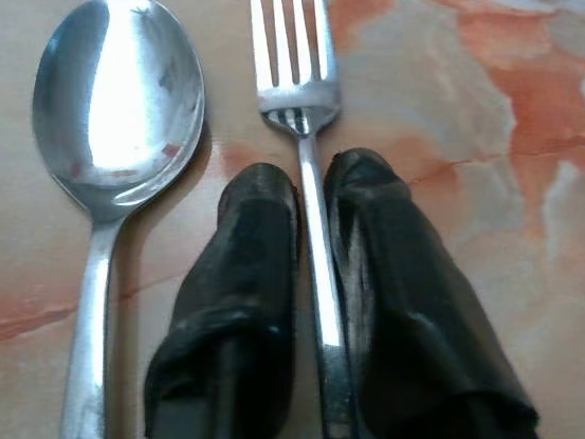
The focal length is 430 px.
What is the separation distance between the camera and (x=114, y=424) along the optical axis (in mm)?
76

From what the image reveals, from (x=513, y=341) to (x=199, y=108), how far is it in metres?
0.092

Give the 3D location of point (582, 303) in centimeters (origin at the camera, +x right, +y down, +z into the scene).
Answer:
(6.7, 1.9, 9.6)

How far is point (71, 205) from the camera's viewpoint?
97 mm

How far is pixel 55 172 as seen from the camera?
9.8cm

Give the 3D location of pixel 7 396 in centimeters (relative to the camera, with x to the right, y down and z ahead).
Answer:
(-5.1, 3.2, 7.6)

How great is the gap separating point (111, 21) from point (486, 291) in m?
0.111

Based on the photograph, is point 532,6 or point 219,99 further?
point 532,6

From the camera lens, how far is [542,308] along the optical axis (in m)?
0.096

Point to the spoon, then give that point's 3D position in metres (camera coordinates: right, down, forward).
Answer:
(119, 87), at (-0.043, -0.032, 0.103)

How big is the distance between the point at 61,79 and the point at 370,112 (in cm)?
8.0

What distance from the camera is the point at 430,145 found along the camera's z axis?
11.5 cm

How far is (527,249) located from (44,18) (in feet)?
0.505

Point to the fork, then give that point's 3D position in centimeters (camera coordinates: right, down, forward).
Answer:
(298, 98), at (0.2, -3.3, 11.7)

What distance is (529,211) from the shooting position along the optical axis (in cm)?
10.9

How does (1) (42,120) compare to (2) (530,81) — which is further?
(2) (530,81)

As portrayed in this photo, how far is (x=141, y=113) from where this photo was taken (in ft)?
0.339

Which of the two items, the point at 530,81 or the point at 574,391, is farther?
the point at 530,81

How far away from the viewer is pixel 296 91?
0.118m
